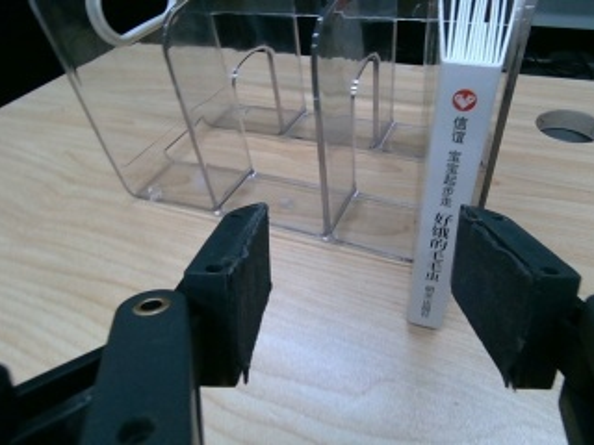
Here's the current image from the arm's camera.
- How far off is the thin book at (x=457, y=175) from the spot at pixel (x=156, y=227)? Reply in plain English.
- Measured in 3D, the distance from the spot at pixel (x=156, y=227) to the thin book at (x=457, y=175) is 21.1 centimetres.
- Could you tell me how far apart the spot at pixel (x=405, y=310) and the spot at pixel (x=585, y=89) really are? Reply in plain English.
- distance from the spot at pixel (x=405, y=310) to the spot at pixel (x=585, y=89) is roughly 28.6 centimetres
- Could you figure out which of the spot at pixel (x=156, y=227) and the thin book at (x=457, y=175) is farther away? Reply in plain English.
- In this photo, of the spot at pixel (x=156, y=227) and the thin book at (x=457, y=175), the more distant one is the spot at pixel (x=156, y=227).
